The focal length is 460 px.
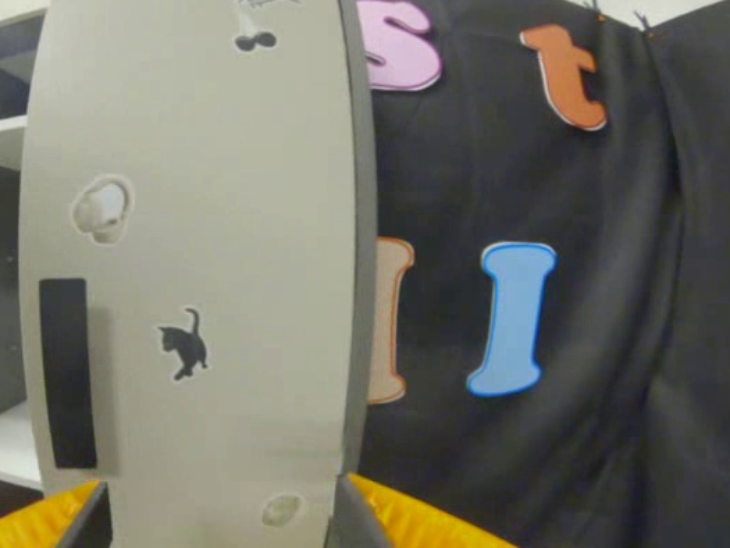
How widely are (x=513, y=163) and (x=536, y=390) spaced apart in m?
0.48

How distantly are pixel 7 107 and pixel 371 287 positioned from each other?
0.61 metres

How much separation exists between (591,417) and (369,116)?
862 millimetres

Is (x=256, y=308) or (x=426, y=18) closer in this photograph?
(x=256, y=308)

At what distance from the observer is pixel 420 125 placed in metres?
0.74

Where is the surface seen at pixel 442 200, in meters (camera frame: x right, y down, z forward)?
(0.139, -0.140, 0.757)

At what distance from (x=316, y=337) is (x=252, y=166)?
0.538 ft

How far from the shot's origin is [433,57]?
2.406 feet

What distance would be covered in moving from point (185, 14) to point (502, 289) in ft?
2.25

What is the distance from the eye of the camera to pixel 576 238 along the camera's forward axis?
0.81 meters

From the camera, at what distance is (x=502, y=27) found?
2.475ft

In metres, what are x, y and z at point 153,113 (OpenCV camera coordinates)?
(-0.148, -0.141, 0.287)

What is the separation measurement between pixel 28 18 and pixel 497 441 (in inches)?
42.83

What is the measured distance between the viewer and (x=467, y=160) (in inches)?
29.80

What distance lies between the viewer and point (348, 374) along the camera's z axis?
1.224 ft

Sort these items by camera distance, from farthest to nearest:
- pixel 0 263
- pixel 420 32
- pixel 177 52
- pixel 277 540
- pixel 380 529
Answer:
pixel 420 32, pixel 0 263, pixel 277 540, pixel 177 52, pixel 380 529

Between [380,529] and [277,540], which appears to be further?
[277,540]

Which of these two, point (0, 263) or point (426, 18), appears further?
point (426, 18)

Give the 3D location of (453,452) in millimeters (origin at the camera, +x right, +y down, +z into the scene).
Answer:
(201, 389, 821)

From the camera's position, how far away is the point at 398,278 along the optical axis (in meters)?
0.76

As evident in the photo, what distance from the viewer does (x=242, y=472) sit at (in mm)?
341

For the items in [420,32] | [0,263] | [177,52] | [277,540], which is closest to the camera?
[177,52]

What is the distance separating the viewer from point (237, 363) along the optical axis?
333mm
